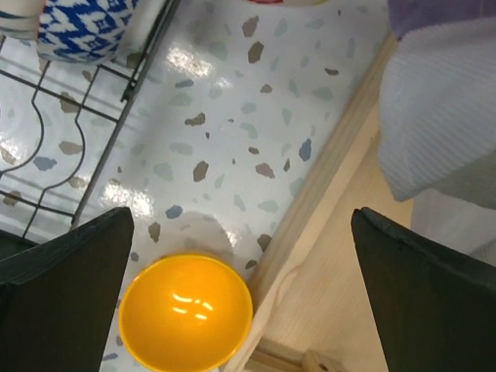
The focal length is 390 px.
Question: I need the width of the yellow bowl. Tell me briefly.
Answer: The width of the yellow bowl is 4.3in.

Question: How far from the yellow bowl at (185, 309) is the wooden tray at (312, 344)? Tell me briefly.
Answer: Going straight from the wooden tray at (312, 344) to the yellow bowl at (185, 309) covers 5.9in.

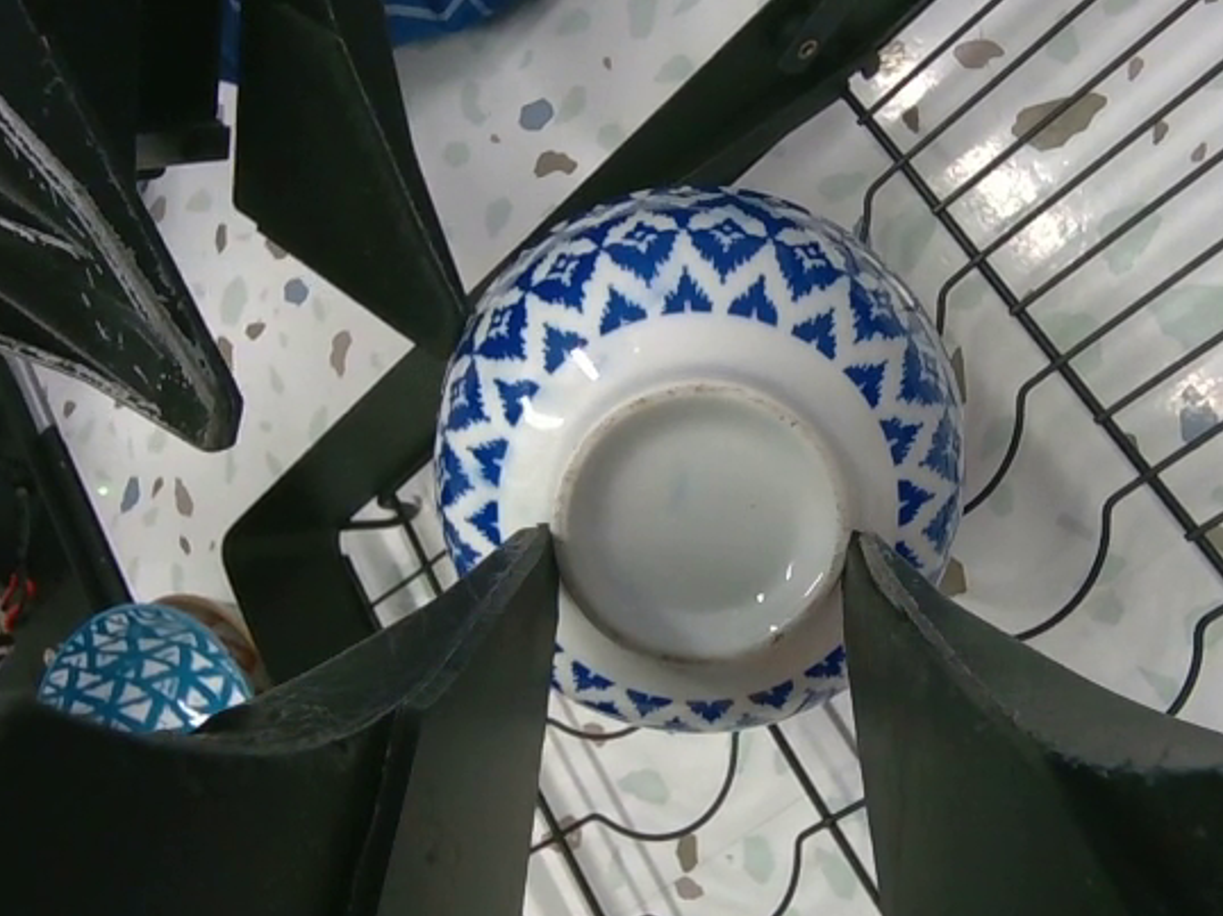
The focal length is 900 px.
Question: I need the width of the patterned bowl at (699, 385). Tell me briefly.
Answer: The width of the patterned bowl at (699, 385) is 3.2in.

